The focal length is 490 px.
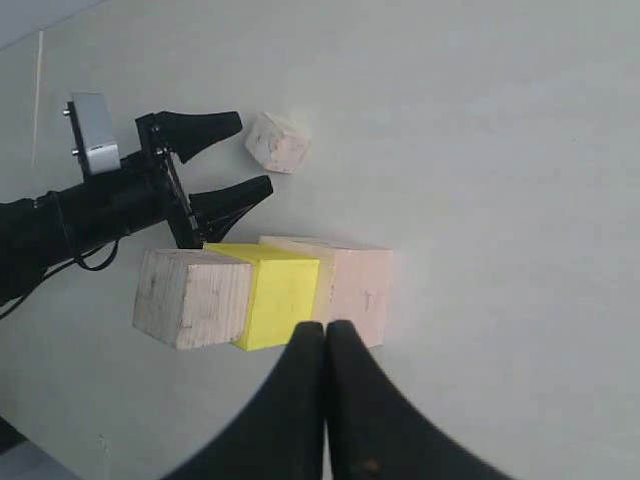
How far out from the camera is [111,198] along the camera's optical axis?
0.39m

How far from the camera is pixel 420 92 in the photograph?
1.359 ft

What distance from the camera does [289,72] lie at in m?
0.51

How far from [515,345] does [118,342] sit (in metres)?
0.53

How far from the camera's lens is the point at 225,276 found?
31.5cm

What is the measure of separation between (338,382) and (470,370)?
321 millimetres

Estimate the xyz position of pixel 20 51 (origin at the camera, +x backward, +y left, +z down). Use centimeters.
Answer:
(-94.7, 57.6, -36.3)

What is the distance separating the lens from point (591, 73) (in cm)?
33.5

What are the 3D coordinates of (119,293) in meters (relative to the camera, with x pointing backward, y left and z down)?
(-0.693, 0.278, 0.074)

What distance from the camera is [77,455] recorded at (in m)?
0.74

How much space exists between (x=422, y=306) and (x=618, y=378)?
0.461 ft

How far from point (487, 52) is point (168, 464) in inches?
22.24

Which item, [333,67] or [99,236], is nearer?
[99,236]

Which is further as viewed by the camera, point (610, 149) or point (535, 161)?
point (535, 161)

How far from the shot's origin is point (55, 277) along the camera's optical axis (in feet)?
2.67

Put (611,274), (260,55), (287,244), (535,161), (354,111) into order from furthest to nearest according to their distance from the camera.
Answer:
(260,55)
(354,111)
(287,244)
(535,161)
(611,274)

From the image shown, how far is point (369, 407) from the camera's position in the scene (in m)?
0.08

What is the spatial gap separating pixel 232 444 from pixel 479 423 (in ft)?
1.15

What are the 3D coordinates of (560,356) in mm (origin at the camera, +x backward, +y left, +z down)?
(-344, -163, 79)

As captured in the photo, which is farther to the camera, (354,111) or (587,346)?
(354,111)

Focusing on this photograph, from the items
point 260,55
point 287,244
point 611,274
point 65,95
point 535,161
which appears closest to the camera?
point 611,274

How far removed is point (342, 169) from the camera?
462mm

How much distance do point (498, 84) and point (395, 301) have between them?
191mm
